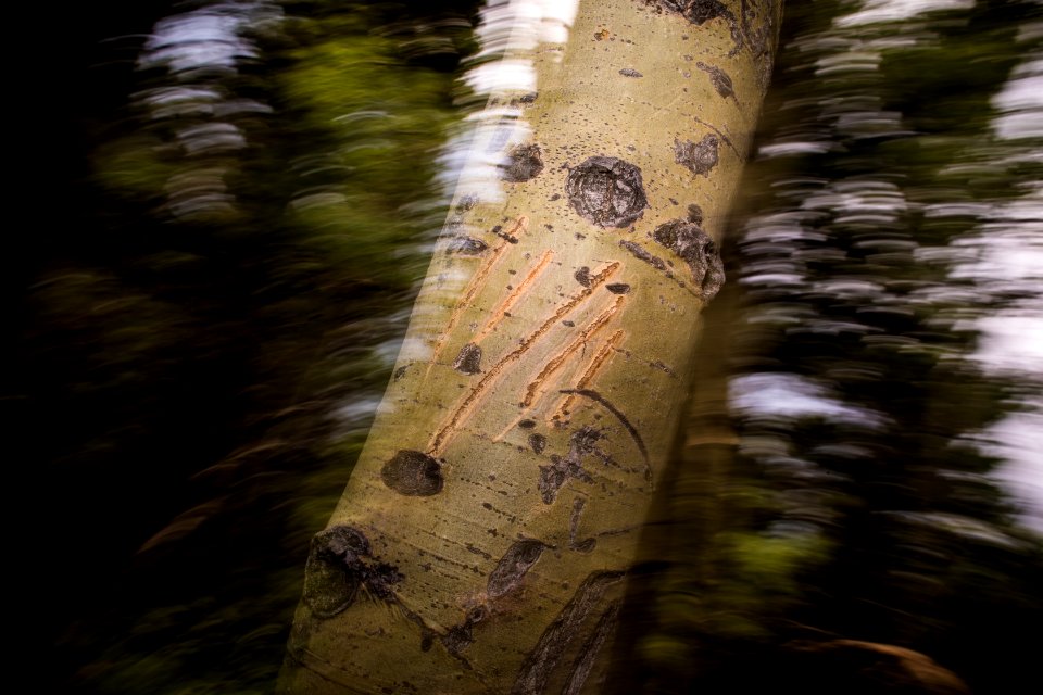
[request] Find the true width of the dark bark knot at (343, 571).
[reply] 70 millimeters
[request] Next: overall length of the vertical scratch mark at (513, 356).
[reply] 201 millimeters
